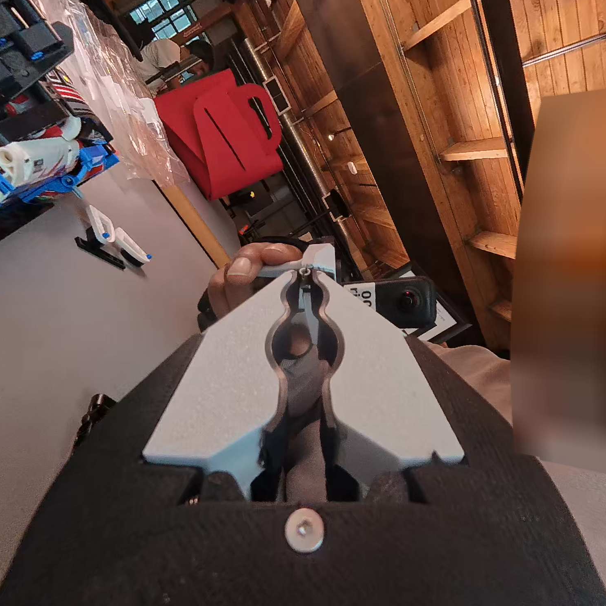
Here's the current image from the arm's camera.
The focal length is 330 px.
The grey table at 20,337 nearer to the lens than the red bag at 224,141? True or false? true
